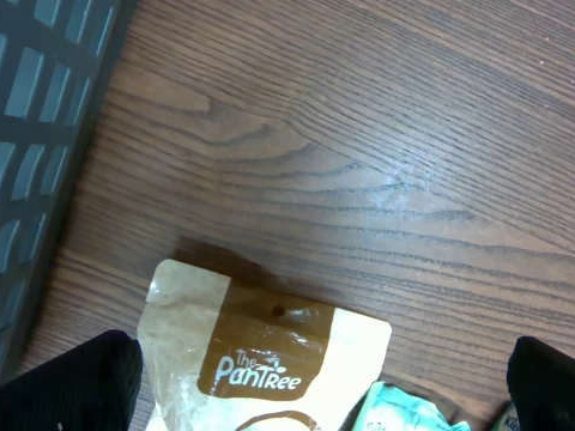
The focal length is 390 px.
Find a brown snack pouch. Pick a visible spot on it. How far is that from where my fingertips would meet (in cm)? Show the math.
Where the fingertips would meet: pixel (316, 353), depth ≈ 9.5 cm
Brown snack pouch: pixel (264, 358), depth ≈ 22.7 cm
Forward = object depth - fingertip depth = 22.7 - 9.5 = 13.2 cm
Right of the fingertips ≈ -3.2 cm
Down from the fingertips ≈ 5.0 cm
Straight-line distance = √(forward² + right² + down²) = √(13.2² + (-3.2)² + 5.0²) = 14.5 cm
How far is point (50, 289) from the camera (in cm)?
24.8
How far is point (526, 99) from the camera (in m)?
0.254
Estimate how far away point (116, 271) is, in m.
0.249
